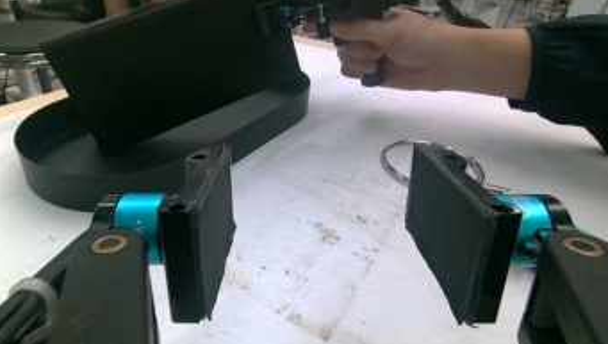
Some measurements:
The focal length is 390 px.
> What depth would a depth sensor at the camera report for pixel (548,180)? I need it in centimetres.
34.3 cm
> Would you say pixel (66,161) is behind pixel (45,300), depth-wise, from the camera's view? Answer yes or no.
yes
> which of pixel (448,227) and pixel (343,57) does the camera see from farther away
pixel (343,57)
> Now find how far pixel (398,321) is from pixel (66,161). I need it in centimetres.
27.4 cm
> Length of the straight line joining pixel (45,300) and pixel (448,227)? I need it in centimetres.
8.2 cm
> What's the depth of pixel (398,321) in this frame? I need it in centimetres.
20.6 cm
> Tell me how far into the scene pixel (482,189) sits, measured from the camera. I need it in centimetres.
8.5 cm
